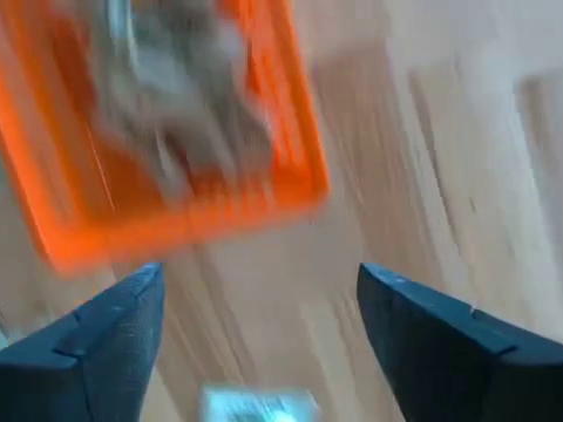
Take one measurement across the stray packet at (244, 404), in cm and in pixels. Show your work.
Actual size ≈ 6.5 cm
Opposite edges: (202, 404), (316, 404)
Size in the image = 316 - 202 = 114 px
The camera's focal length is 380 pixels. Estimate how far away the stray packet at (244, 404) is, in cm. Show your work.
Distance from the camera = focal length · actual size / size in the image = 380 · 6.5 / 114 = 21.7 cm
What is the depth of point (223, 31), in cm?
15.6
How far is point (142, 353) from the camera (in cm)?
8.7
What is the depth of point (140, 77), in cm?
16.0
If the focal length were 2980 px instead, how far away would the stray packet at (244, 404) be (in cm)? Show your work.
Distance from the camera = focal length · actual size / size in the image = 2980 · 6.5 / 114 = 169.9 cm
